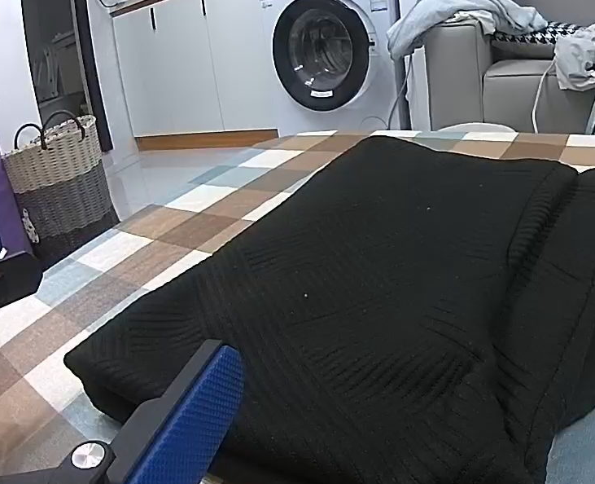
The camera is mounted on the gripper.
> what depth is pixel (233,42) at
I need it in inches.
Its depth is about 88.9 inches.
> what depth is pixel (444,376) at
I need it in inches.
Its depth is about 7.6 inches.
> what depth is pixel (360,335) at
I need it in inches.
Its depth is about 9.5 inches.
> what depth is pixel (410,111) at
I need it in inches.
Its depth is about 75.4 inches.
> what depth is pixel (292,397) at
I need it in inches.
Its depth is about 8.2 inches.
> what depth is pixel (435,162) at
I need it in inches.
Its depth is about 17.7 inches.
